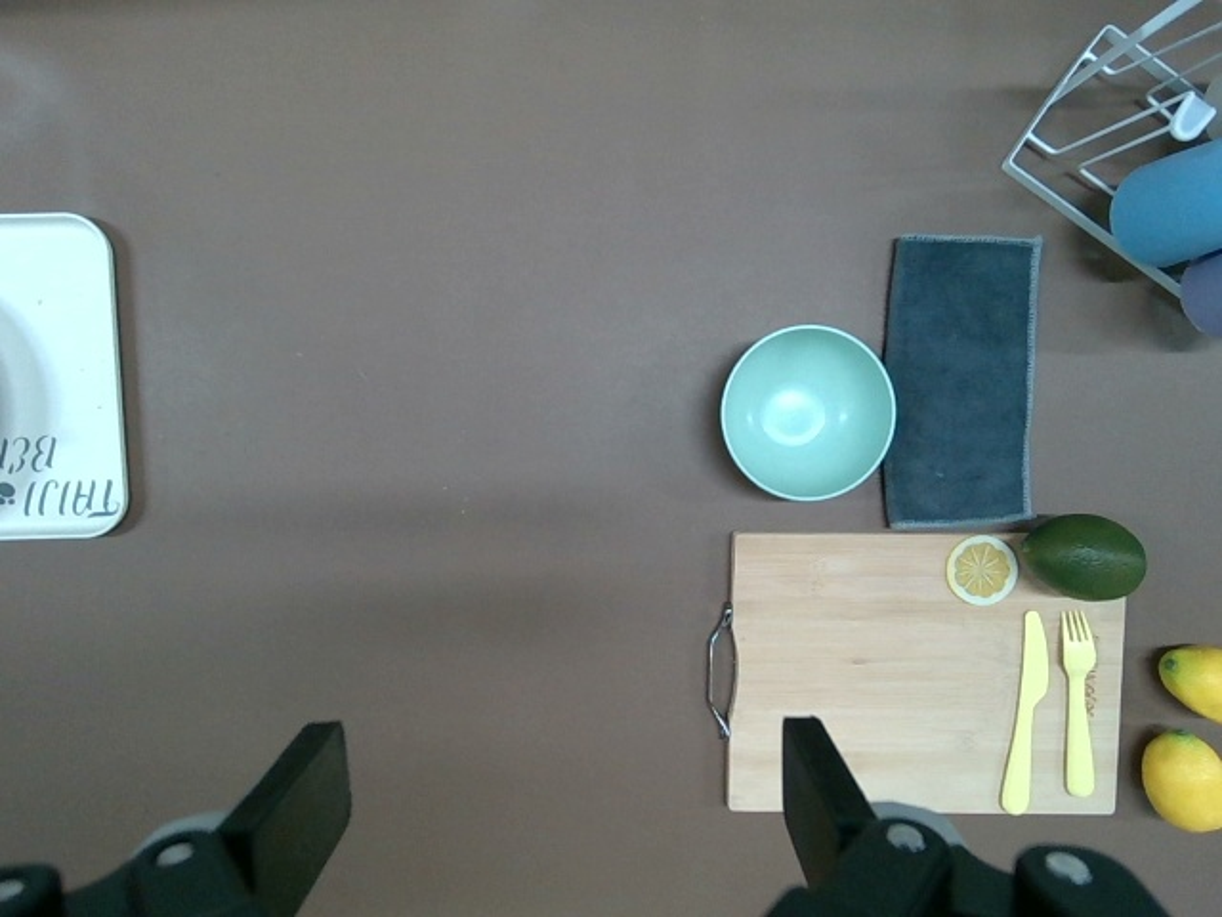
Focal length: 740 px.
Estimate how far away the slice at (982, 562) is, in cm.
61.1
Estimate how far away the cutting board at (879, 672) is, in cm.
62.0
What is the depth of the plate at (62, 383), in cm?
60.9
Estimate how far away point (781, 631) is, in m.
0.610
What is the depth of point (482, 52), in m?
0.592
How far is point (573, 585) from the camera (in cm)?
61.8
